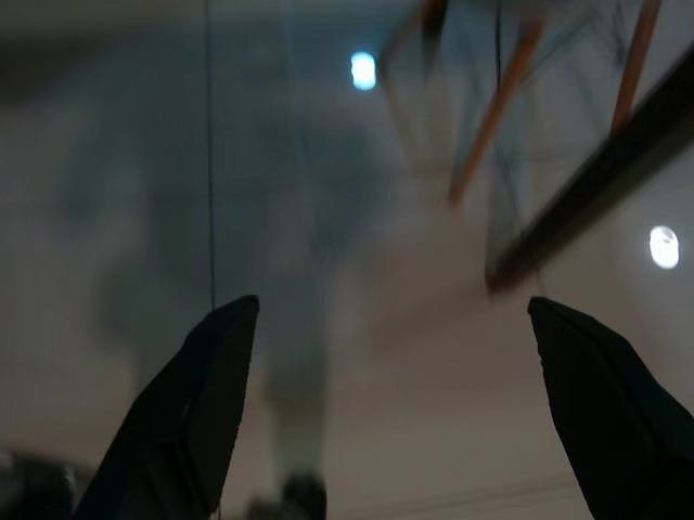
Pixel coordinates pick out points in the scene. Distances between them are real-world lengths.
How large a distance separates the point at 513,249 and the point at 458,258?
12.9cm

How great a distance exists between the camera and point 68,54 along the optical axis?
3.174 feet

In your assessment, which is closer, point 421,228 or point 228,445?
point 228,445

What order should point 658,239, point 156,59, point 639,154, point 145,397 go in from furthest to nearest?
point 156,59
point 658,239
point 639,154
point 145,397

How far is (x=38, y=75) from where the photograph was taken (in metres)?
0.948

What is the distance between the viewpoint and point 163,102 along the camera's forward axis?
924 millimetres

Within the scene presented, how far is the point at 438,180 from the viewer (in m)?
0.863

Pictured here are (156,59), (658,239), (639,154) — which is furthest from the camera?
(156,59)

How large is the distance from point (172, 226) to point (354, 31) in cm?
58.9

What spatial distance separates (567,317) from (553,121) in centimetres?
94.3

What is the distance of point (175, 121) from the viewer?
90.8 centimetres

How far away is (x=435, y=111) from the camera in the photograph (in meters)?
0.916

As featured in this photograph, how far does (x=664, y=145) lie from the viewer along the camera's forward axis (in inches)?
14.20

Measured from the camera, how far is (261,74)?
0.948 m

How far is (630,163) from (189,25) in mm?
964

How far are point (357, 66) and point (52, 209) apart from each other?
0.682m

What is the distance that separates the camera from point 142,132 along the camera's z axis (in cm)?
89.9

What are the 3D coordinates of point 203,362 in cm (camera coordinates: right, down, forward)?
(-2.6, 1.9, 7.8)

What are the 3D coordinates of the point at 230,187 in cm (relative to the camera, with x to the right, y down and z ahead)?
(-22.7, -12.9, 85.8)

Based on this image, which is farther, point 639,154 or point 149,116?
point 149,116

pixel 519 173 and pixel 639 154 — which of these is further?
pixel 519 173

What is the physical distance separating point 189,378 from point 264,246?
0.755 m

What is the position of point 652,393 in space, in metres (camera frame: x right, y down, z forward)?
(0.050, 0.023, 0.072)
